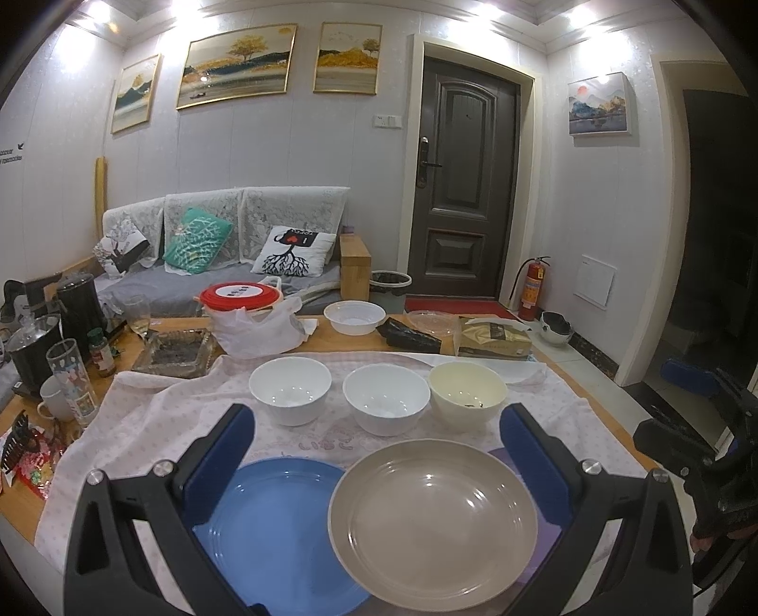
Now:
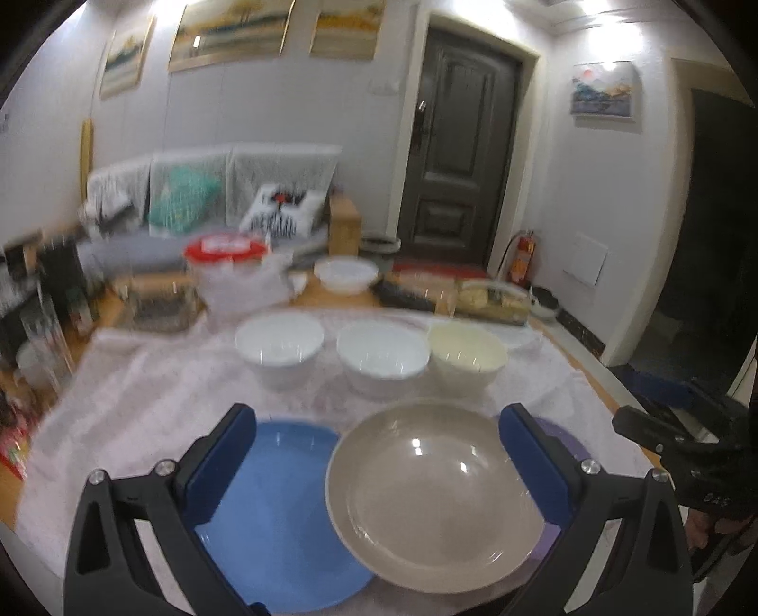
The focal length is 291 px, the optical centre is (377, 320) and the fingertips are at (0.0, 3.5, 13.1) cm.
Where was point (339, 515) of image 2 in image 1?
[340, 541]
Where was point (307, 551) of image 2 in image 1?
[311, 573]
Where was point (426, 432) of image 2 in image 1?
[425, 467]
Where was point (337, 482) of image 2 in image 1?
[339, 512]
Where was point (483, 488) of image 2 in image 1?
[477, 518]
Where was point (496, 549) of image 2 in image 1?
[487, 573]
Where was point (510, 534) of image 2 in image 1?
[500, 560]
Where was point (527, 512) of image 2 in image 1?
[518, 538]
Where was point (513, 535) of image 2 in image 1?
[503, 561]
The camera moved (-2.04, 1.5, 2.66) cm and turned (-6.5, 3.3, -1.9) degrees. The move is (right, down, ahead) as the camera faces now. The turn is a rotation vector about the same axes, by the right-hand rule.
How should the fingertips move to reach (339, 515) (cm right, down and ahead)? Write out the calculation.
Match in image 1: (340, 541)
Lens distortion: too large to triangulate
Depth by eye ≈ 18.7 cm
Right of the camera ≈ -3.0 cm
Down from the camera ≈ 15.1 cm
Offset = (right, down, depth) - fingertips = (-3.0, 15.1, 18.7) - (0.0, 3.5, 13.1) = (-3.0, 11.6, 5.6) cm
Would the fingertips close on that exact spot? no
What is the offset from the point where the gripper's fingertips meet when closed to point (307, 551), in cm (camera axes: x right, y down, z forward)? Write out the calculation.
Match in image 1: (311, 573)
Lens distortion: too large to triangulate
Depth by eye ≈ 18.7 cm
Right of the camera ≈ -6.1 cm
Down from the camera ≈ 20.1 cm
Offset = (right, down, depth) - fingertips = (-6.1, 20.1, 18.7) - (0.0, 3.5, 13.1) = (-6.1, 16.6, 5.6) cm
Would the fingertips close on that exact spot? no
